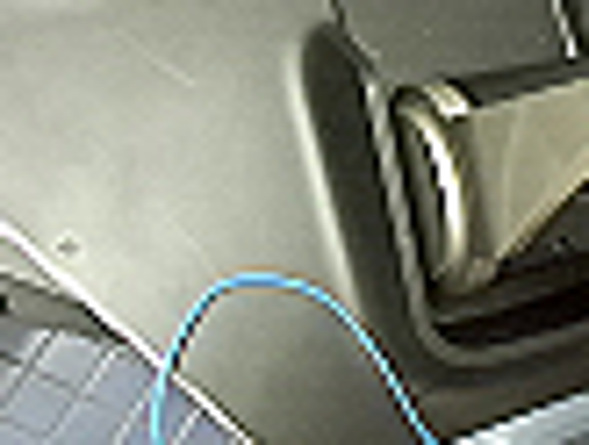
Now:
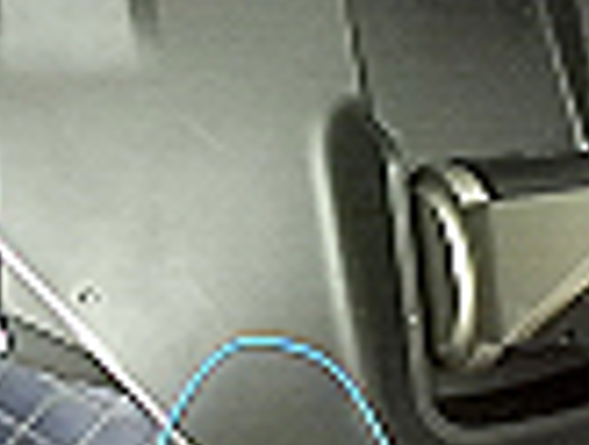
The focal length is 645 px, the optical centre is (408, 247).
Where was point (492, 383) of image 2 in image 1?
[495, 305]
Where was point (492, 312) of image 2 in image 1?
[482, 226]
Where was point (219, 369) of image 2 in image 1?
[211, 310]
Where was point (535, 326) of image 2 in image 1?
[527, 236]
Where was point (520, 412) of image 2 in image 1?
[524, 330]
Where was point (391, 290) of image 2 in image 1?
[379, 215]
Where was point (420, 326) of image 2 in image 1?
[412, 249]
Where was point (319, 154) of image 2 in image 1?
[296, 81]
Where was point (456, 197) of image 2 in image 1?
[440, 114]
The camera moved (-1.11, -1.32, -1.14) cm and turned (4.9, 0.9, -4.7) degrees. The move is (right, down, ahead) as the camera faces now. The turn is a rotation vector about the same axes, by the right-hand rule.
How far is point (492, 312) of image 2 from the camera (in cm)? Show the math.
In image 1: (482, 226)
Lens distortion: small
Without the rotation = (482, 226) rotated by (-4.9, -0.9, 4.7) degrees = (471, 287)
Disparity in y = 287 - 312 = -25 px
Pixels from centre = 287 - 247 = 40 px
Depth = (focal length * move down - pixels from centre * move ahead) / disparity = (645 * (-1.32) - 40 * (-1.14)) / (-25) = (-851.4 - (-45.6)) / (-25) = -805.8 / (-25) = 32.2 cm
